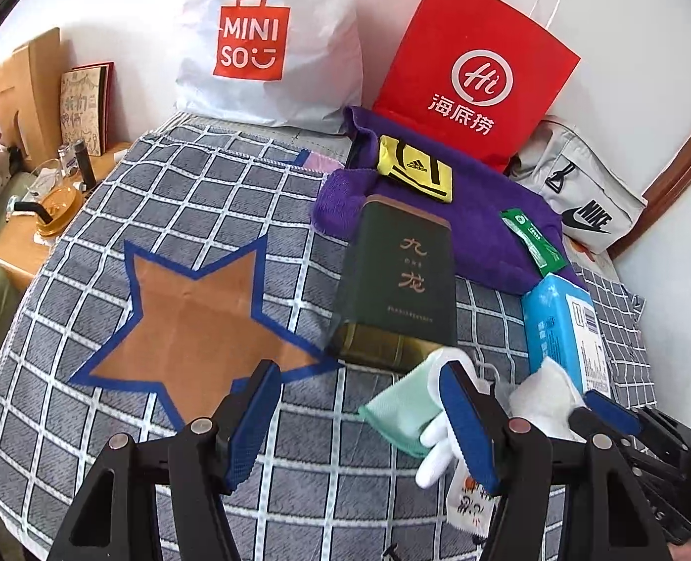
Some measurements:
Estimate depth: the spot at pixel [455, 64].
Close to 30.0 centimeters.
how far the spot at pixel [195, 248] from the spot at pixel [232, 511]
Close to 20.2 centimeters.
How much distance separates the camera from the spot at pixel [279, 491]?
Maybe 15.6 centimeters.
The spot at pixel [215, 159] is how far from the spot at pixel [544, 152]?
About 48.2 centimeters apart.
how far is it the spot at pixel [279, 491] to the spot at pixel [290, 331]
Roughly 11.5 centimeters.
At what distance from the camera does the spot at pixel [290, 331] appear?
Approximately 22.1 centimeters.
